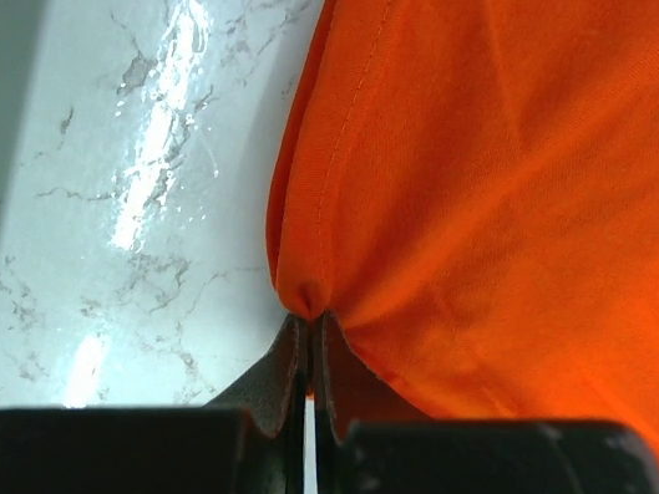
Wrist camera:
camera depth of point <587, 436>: 1.3 inches.
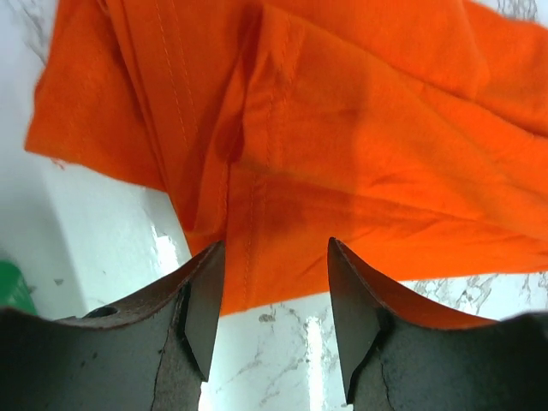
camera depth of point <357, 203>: 7.1 inches.
